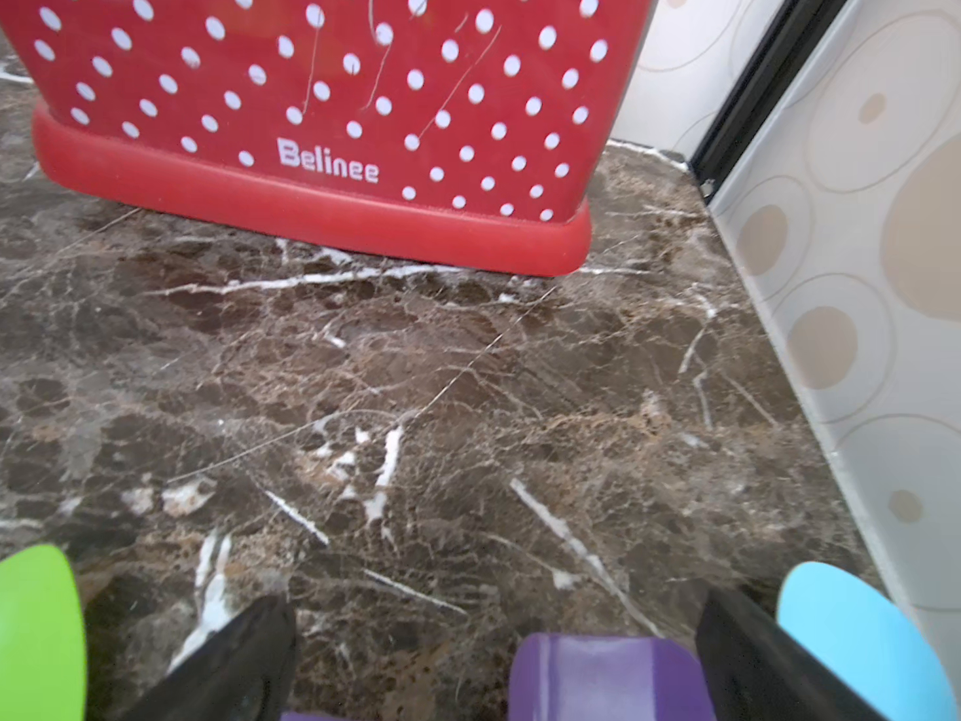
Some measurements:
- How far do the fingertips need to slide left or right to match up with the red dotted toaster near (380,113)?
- Left by 5.1cm
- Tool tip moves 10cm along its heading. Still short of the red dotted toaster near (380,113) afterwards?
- Yep
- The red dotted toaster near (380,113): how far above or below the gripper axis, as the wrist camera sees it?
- Up by 9.3cm
